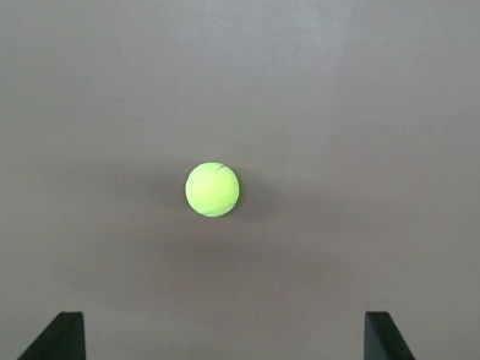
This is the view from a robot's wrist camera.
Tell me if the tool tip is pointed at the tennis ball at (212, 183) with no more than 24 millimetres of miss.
No
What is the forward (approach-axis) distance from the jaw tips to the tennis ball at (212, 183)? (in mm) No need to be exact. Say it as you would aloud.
Three hundred ninety-seven millimetres
